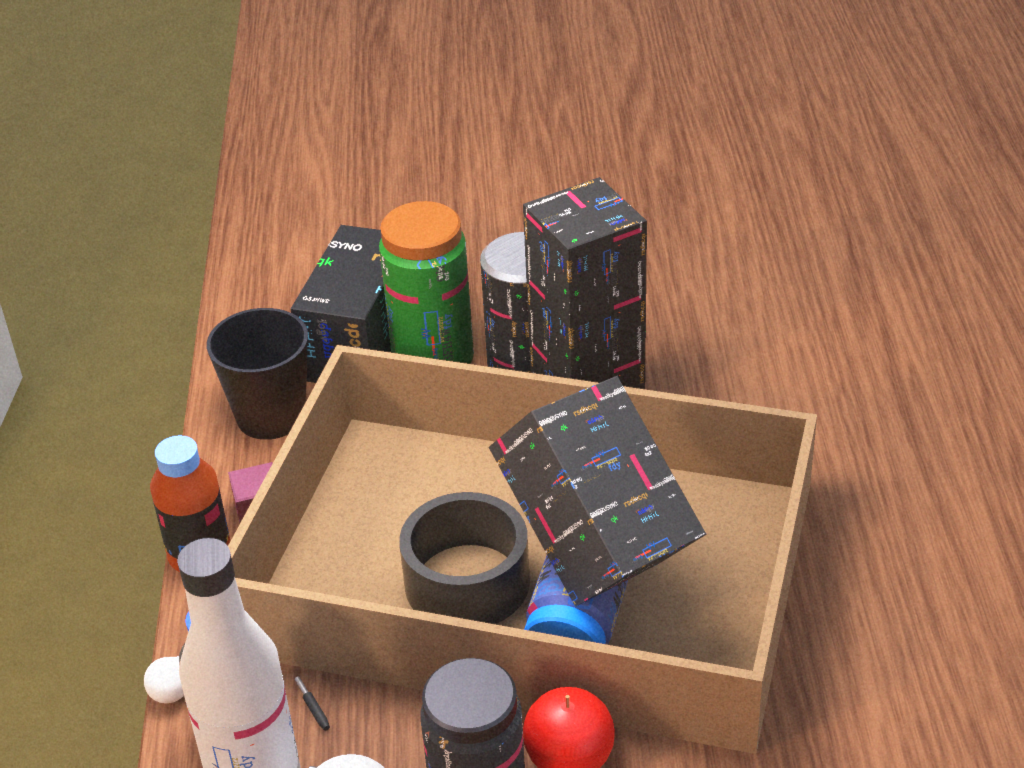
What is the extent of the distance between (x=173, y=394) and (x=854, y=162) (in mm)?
1314

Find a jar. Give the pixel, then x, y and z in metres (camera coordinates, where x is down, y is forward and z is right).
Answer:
[472, 717], at (0.205, 1.051, -0.024)

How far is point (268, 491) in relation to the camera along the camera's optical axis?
124.0 cm

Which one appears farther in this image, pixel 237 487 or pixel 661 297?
pixel 661 297

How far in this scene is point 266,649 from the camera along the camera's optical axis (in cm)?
102.5

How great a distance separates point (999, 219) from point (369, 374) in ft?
2.030

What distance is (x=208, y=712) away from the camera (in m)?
1.021

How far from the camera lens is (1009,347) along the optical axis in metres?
1.440

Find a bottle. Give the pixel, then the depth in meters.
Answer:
(186, 497), 1.233 meters

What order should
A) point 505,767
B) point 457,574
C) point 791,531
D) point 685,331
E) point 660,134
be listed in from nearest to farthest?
point 505,767 < point 791,531 < point 457,574 < point 685,331 < point 660,134

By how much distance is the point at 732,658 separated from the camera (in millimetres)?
1195

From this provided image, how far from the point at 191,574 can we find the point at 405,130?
0.856 meters

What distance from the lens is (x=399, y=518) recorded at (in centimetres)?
131.3

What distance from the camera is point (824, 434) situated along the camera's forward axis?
1368 mm

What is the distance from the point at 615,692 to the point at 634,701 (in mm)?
14

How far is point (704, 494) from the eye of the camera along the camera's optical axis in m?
1.319

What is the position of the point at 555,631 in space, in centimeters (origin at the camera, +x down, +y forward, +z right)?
(16.8, 116.1, 2.9)

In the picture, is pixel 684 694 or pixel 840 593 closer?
pixel 684 694

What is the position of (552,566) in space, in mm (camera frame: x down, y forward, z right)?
(127, 1194, 28)
